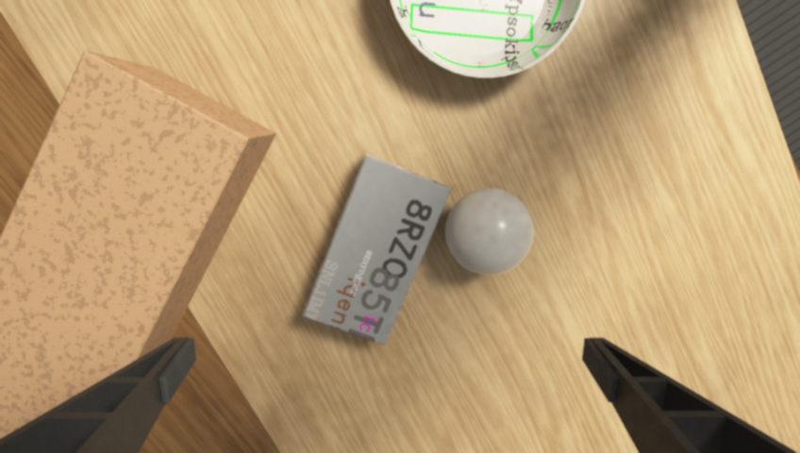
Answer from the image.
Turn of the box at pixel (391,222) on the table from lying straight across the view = 68°
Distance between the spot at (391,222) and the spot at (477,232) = 0.044 meters
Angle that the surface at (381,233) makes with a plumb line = 90°
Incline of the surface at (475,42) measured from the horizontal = 0°
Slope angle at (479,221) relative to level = 35°
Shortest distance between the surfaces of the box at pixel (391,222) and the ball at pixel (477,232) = 0.004 meters
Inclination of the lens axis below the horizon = 78°
